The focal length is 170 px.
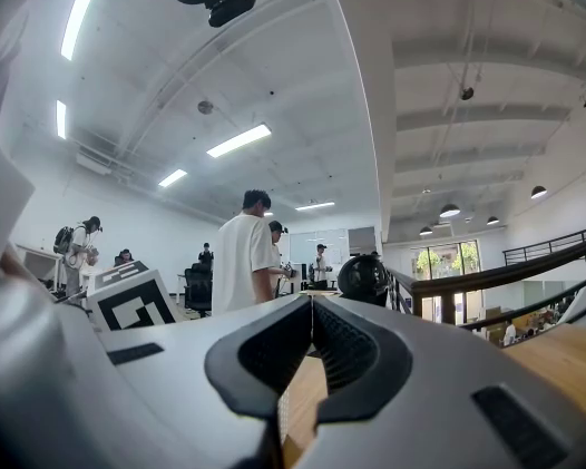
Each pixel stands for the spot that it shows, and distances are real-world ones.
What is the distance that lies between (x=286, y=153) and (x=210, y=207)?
357.5 cm

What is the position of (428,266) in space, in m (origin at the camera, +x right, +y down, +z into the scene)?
(4.702, 1.277, 4.869)

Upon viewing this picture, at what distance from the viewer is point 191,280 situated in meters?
2.73

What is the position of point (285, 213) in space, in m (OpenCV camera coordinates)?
(-0.279, -0.798, 6.368)

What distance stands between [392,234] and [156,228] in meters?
7.86

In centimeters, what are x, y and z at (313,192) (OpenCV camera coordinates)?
(70.1, -145.4, 562.7)

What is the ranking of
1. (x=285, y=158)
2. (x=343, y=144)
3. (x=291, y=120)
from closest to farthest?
(x=291, y=120)
(x=343, y=144)
(x=285, y=158)

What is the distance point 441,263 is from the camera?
467.2 centimetres

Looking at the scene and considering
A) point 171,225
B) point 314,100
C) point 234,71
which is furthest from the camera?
point 171,225

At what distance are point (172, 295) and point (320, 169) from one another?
222.01 inches

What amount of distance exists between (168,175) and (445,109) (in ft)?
18.74

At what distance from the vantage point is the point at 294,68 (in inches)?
66.48

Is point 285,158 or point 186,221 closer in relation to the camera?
point 285,158

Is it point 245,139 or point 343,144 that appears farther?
point 343,144

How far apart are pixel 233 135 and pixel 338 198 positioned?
13.300 feet

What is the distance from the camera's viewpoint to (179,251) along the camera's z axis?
4893 millimetres

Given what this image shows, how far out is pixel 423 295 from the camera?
0.62m

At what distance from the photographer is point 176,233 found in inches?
190.28

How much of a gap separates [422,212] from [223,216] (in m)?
7.64

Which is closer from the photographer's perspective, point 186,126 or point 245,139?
point 245,139

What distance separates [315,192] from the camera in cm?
562.3

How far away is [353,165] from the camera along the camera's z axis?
13.036 ft

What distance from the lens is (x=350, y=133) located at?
288.5 centimetres
